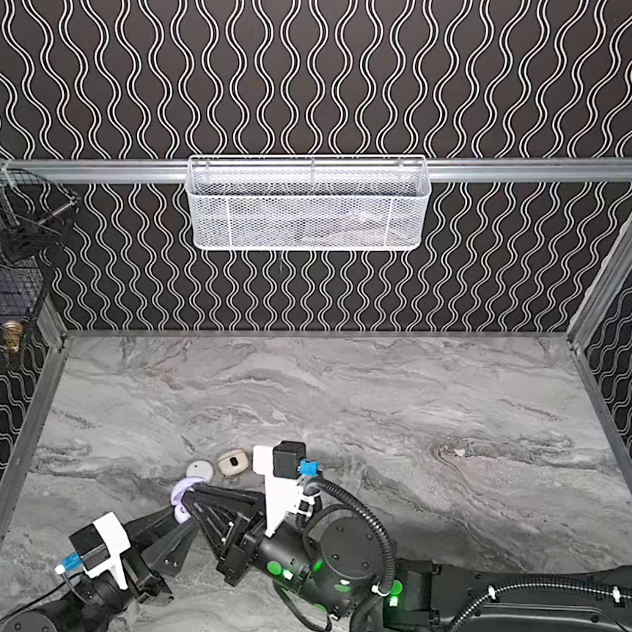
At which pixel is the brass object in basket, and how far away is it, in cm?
(12, 328), 83.7 cm
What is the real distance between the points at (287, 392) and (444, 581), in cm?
65.2
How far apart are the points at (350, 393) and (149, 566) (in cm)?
65.0
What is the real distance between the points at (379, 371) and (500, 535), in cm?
40.9
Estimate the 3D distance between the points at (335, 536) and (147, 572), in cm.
21.6
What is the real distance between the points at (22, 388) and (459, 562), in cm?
91.5
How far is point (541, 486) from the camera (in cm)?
99.4
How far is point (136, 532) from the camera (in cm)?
59.5
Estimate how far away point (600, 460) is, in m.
1.024
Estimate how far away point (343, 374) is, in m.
1.165
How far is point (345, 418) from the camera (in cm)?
108.8
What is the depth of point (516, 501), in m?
0.982
